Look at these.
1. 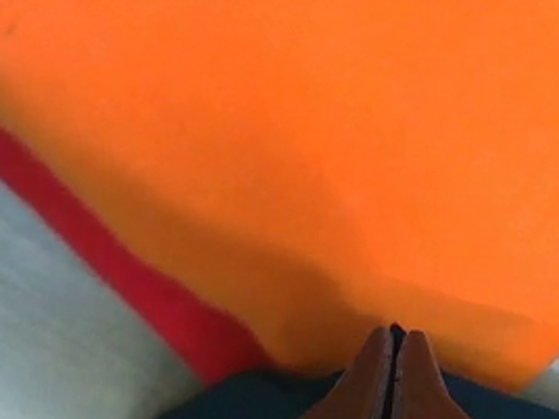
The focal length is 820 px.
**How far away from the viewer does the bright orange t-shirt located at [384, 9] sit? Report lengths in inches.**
6.4 in

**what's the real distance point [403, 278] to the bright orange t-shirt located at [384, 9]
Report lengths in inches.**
2.2 in

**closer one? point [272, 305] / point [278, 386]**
point [272, 305]

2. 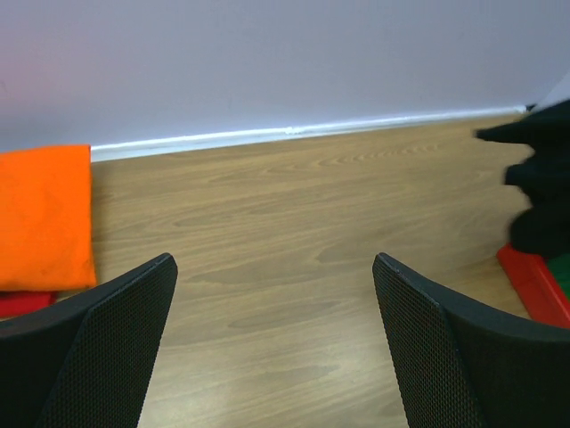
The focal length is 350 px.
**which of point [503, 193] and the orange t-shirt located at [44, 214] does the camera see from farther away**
point [503, 193]

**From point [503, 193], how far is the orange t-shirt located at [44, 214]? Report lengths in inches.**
28.6 in

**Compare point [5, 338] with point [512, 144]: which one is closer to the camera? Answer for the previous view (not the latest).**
point [512, 144]

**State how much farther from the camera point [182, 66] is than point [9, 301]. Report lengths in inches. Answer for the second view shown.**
2.8 in

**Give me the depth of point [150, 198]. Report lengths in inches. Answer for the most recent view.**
21.4 in

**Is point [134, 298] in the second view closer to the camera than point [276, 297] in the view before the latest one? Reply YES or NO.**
YES

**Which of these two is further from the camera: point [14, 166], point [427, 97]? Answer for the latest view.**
point [427, 97]

